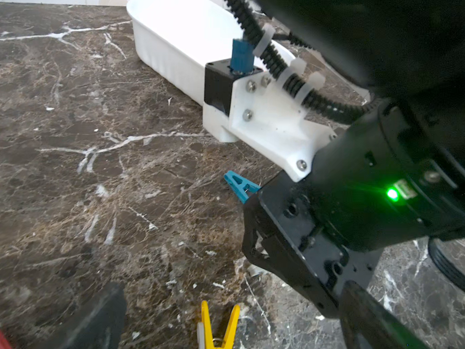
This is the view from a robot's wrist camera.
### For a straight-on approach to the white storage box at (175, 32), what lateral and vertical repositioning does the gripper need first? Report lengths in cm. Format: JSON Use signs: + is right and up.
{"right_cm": -9.8, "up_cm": 10.1}

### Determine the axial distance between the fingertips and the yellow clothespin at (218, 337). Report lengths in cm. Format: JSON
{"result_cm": 4.1}

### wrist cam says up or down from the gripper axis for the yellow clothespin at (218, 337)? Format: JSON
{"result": "down"}

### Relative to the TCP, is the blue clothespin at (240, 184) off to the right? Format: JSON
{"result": true}

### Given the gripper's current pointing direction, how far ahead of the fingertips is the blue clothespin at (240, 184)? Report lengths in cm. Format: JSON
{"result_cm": 16.0}

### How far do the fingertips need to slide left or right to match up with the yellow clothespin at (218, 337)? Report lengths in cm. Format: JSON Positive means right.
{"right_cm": -1.0}

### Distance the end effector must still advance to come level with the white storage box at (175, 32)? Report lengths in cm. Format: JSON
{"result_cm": 40.7}

